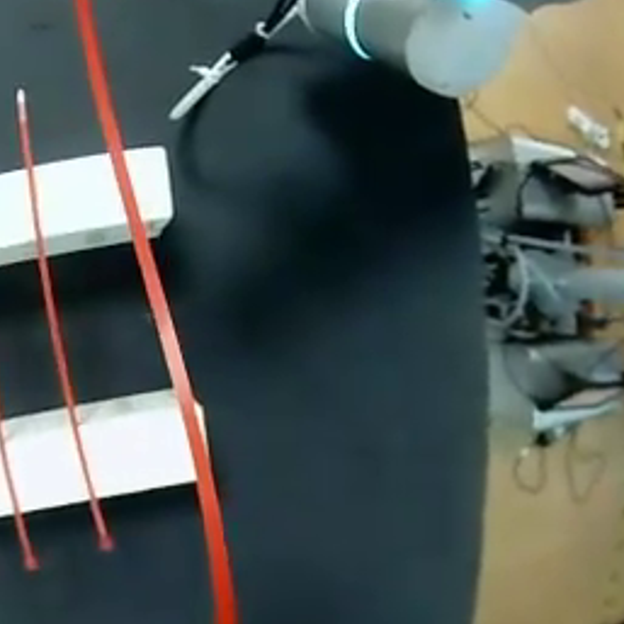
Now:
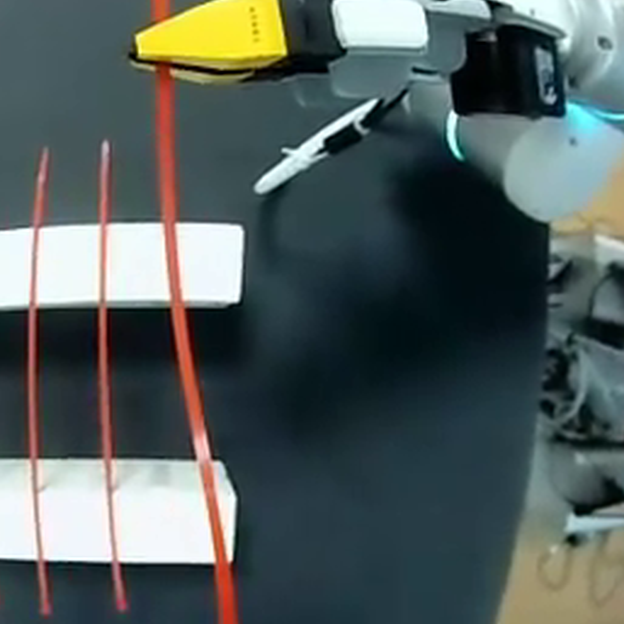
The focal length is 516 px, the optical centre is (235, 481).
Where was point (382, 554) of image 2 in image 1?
[359, 457]
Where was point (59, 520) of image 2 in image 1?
[29, 466]
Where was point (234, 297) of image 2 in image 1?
[167, 214]
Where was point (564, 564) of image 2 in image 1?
[538, 465]
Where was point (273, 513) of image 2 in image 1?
[243, 432]
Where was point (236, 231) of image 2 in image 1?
[159, 154]
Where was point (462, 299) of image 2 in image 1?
[390, 197]
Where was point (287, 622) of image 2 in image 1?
[278, 543]
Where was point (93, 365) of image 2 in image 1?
[39, 316]
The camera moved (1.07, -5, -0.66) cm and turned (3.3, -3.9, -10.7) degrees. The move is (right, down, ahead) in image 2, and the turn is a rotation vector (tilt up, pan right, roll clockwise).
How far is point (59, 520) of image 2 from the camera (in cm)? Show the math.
Same point in image 1: (29, 466)
Lens distortion: too large to triangulate
Depth ~ 41.3 cm
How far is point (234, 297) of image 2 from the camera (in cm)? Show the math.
Same point in image 1: (167, 214)
Lens distortion: too large to triangulate
Depth ~ 38.1 cm
